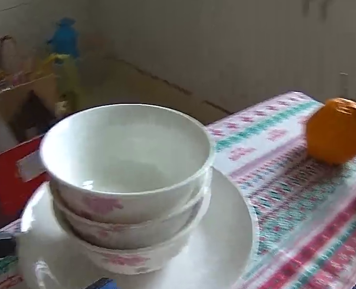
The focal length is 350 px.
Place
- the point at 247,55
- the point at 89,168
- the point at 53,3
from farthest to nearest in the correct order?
the point at 53,3 > the point at 247,55 > the point at 89,168

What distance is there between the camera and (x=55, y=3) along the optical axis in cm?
163.4

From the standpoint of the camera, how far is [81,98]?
51.17 inches

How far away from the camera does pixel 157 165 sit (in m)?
0.259

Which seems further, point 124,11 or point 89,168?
point 124,11

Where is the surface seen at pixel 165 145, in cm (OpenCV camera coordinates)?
(-0.9, 0.1, 25.9)

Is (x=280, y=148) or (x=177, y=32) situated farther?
(x=177, y=32)

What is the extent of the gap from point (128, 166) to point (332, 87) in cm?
96.0

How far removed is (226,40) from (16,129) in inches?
30.98

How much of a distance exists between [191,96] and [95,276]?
4.289 ft

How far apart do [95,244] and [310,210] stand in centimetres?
23.0

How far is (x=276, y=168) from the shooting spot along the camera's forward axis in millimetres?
397

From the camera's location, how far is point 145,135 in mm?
265

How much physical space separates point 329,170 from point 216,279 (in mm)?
228

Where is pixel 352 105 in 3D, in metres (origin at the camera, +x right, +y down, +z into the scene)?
(0.200, -0.051, 0.383)

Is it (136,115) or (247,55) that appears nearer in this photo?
(136,115)

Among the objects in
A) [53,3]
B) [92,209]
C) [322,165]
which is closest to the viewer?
[92,209]

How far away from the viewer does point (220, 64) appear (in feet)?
4.428

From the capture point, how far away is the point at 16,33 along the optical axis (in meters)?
1.559

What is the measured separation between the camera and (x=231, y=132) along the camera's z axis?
0.447 m

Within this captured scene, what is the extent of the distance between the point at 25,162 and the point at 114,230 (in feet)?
2.234

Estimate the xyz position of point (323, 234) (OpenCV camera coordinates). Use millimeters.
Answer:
(139, 85, 317)

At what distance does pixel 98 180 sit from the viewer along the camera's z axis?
255mm
